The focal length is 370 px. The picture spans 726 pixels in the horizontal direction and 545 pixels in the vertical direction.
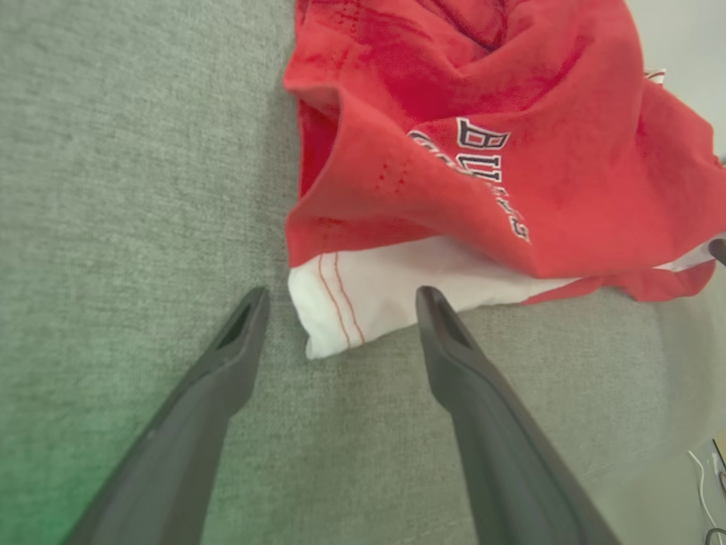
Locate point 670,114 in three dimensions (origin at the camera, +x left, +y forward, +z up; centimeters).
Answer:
(-16.4, 20.2, 8.4)

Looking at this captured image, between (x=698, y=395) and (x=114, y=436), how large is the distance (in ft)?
1.196

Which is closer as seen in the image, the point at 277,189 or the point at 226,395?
the point at 226,395

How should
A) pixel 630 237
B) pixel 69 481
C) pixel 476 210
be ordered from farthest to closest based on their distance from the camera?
1. pixel 630 237
2. pixel 476 210
3. pixel 69 481

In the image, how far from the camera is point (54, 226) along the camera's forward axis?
7.5 cm

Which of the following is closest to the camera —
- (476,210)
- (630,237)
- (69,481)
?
(69,481)

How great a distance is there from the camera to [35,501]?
0.209 feet

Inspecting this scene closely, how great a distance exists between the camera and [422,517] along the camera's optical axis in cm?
11.4

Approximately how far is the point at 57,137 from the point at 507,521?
0.394ft

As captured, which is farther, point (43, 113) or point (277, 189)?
point (277, 189)

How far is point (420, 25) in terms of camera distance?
133 millimetres

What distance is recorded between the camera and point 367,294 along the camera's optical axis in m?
0.116

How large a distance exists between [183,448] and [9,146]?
76 mm

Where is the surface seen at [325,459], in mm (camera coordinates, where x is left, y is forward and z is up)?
(10, 100, -53)

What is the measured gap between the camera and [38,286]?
7.1cm

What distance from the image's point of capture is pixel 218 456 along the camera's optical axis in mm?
71

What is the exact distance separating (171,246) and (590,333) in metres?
0.203

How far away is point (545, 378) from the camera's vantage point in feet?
0.548

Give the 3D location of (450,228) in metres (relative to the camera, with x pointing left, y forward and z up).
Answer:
(-0.026, 0.111, 0.013)

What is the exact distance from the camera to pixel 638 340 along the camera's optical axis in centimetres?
23.0

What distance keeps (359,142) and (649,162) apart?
8.19 inches

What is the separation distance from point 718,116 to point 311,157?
1260 millimetres

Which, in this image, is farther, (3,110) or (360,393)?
(360,393)
